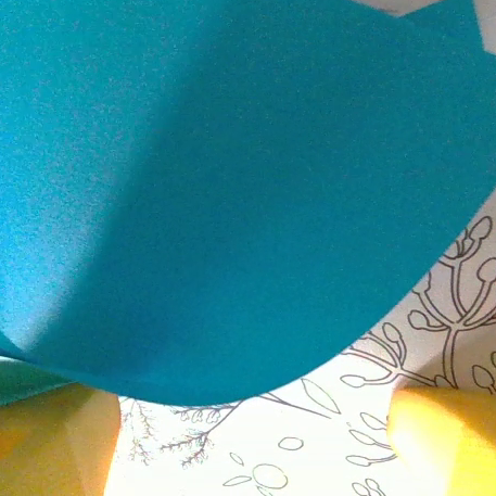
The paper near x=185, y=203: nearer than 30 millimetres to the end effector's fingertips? no
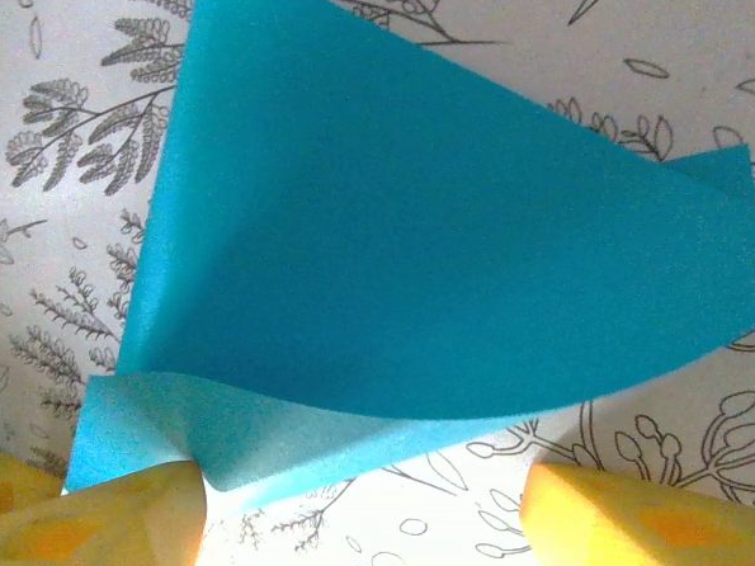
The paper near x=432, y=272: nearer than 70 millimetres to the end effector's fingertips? yes
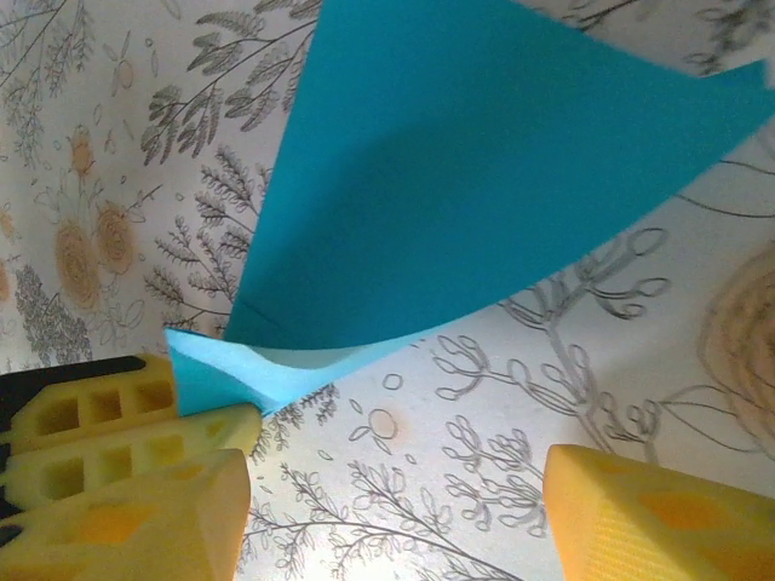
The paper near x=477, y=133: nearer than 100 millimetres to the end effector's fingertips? yes
